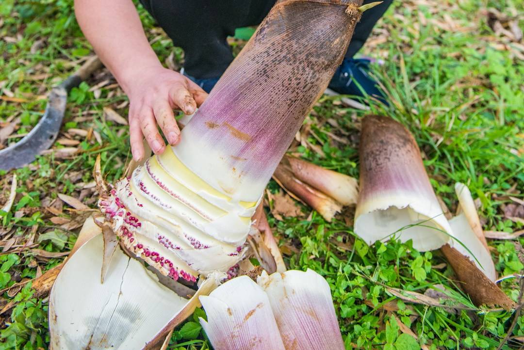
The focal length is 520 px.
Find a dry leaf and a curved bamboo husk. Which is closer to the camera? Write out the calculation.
Dry leaf: pixel (413, 297), depth ≈ 73.0 cm
Curved bamboo husk: pixel (110, 302), depth ≈ 60.5 cm
Compare the depths: 60.5 < 73.0
Answer: curved bamboo husk
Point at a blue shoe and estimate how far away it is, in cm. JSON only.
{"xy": [355, 79], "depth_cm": 100.4}
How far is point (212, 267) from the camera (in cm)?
63.7
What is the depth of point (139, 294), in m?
0.62
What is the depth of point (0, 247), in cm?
75.6
